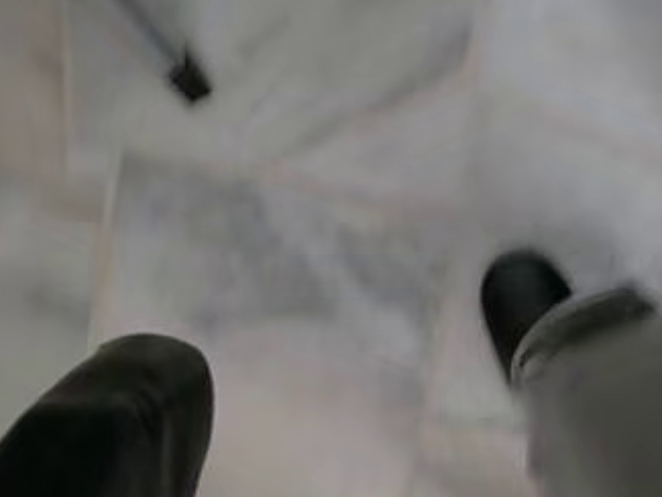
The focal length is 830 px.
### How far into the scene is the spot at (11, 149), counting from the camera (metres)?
Looks like 0.661 metres.

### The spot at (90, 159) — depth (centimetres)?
The spot at (90, 159) sits about 65.0 centimetres away.

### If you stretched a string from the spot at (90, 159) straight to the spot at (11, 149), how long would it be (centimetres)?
It comes to 6.3 centimetres.

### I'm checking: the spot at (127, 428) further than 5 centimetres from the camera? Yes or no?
Yes.

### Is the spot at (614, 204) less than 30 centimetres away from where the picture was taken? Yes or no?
No.

